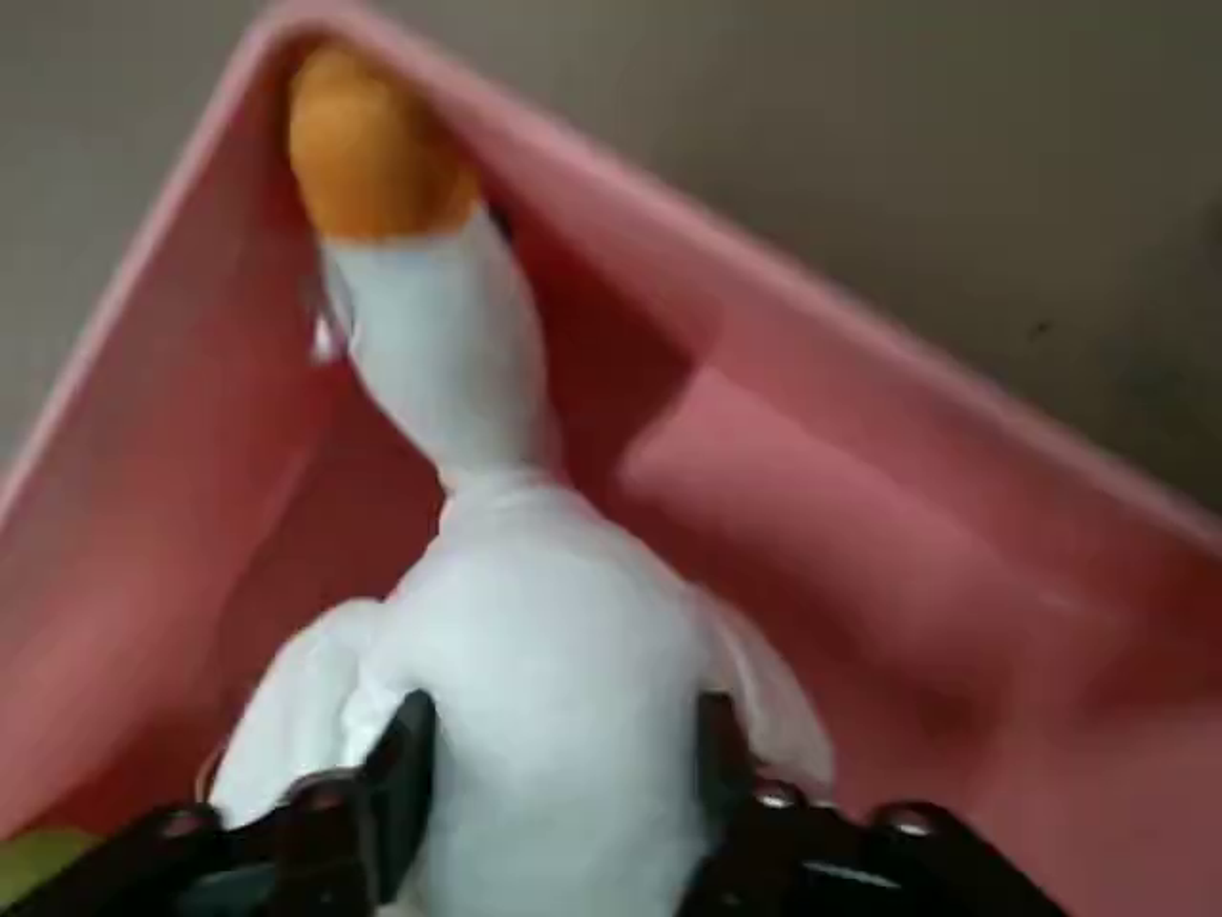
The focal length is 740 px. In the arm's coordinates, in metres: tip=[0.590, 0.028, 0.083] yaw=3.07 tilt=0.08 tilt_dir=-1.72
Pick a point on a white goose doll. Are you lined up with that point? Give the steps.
White goose doll: pixel (506, 667)
Spot straight below the gripper: (573, 720)
Offset right in the picture ≈ -0.010 m
Offset up in the picture ≈ 0.018 m
Picture right, in the arm's axes = (cos(yaw), sin(yaw)) = (cos(3.07), sin(3.07)) = (-0.997, 0.072)
Picture up, in the arm's axes = (-sin(yaw), cos(yaw)) = (-0.072, -0.997)
Move = offset right · picture right + offset up · picture up = -0.010 · (-0.997, 0.072) + 0.018 · (-0.072, -0.997) = (0.009, -0.019) m
Goal = tip + move = (0.590, 0.028) + (0.009, -0.019) = (0.599, 0.009) m
Length of the move = √(0.009² + (-0.019)²) = 0.021 m
Lined up (within 0.02 m)? 0.021 ≥ 0.02, so no
